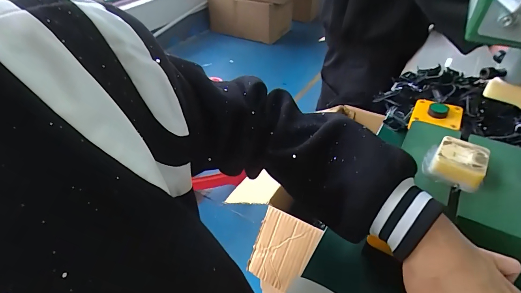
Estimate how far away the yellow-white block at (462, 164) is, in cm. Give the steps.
Opposite edges: (434, 149), (486, 174)
Physical span ~ 7.1 cm
Span in pixels = sqrt((486 - 434)**2 + (174 - 149)**2) = 58 px
Focal length ~ 300 px
Distance = focal length * physical span / span in pixels = 300 * 7.1 / 58 = 36.7 cm
